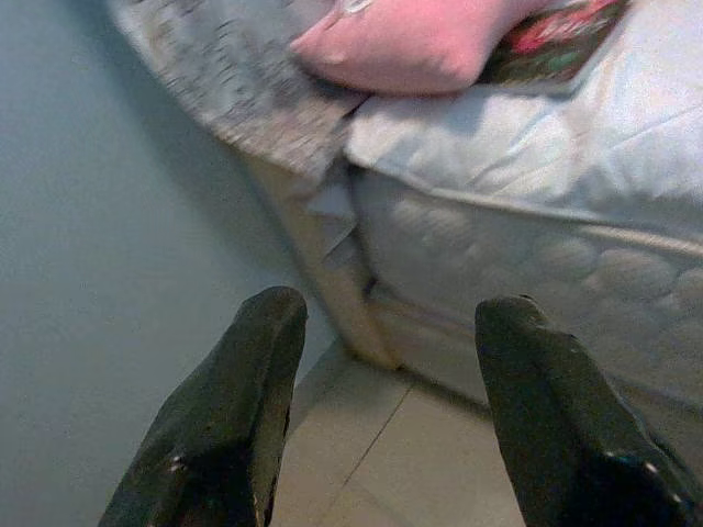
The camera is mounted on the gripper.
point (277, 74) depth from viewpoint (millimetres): 620
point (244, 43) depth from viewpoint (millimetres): 588
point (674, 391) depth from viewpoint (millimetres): 499
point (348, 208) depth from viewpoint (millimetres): 661
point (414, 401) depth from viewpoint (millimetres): 912
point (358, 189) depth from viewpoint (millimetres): 629
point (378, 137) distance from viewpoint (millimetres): 582
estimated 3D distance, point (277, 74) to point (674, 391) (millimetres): 629
